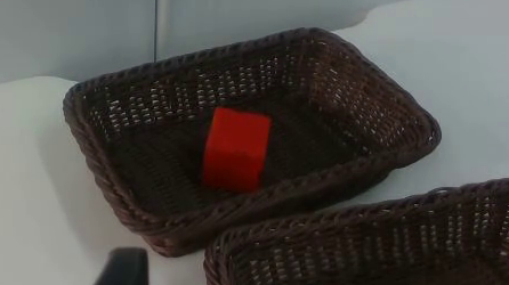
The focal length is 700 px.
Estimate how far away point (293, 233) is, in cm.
50.8
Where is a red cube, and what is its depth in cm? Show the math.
Pixel: (235, 149)
Opposite edges: (228, 189), (242, 112)
Size in pixels = sqrt((242 - 228)**2 + (189 - 112)**2) = 78 px
Actual size ~ 6.7 cm
Distance from the camera = focal length * actual size / size in pixels = 700 * 6.7 / 78 = 60.1 cm
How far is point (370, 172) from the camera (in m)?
0.56
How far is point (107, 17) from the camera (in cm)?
72.4
